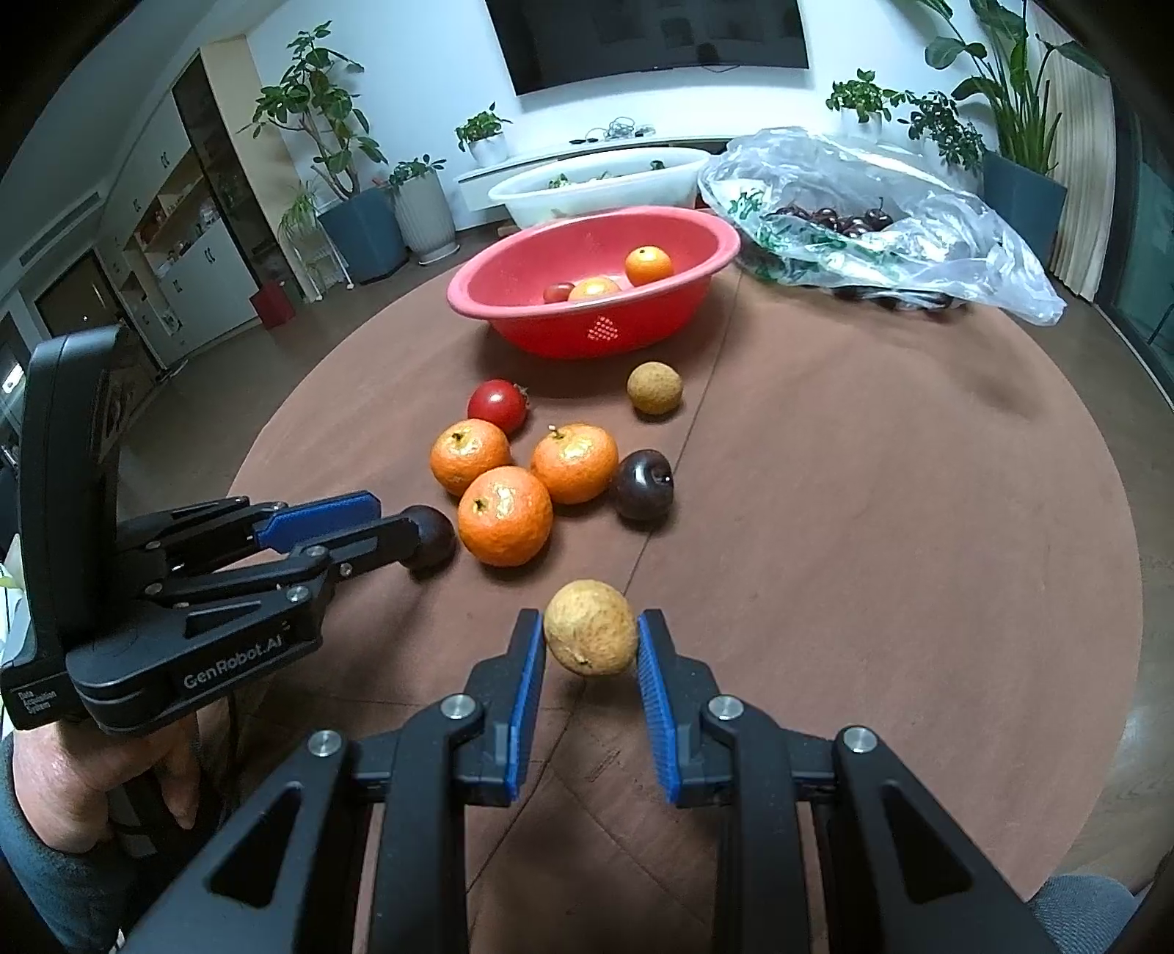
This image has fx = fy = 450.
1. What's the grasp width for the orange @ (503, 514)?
1.5 inches wide.
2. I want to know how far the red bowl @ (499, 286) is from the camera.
It's 12.1 inches away.
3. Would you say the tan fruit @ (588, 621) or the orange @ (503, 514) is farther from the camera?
The orange.
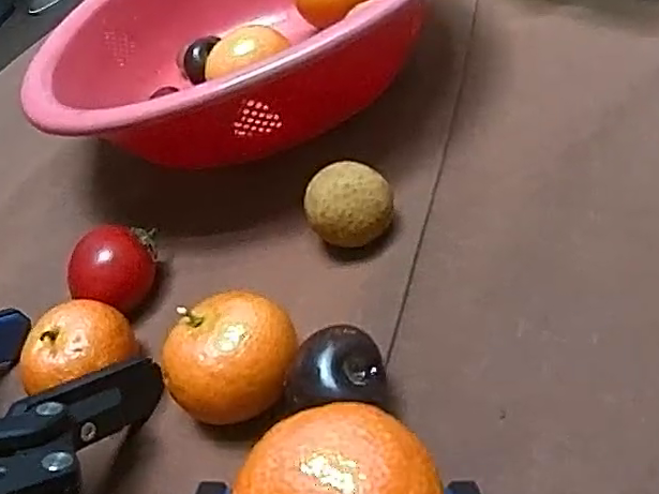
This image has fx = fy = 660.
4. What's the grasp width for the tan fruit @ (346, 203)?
1.1 inches wide.
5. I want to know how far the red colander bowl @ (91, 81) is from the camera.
It's 10.9 inches away.
